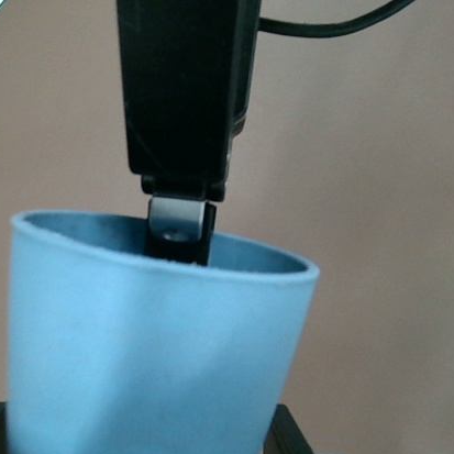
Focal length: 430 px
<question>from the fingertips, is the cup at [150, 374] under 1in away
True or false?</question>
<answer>false</answer>
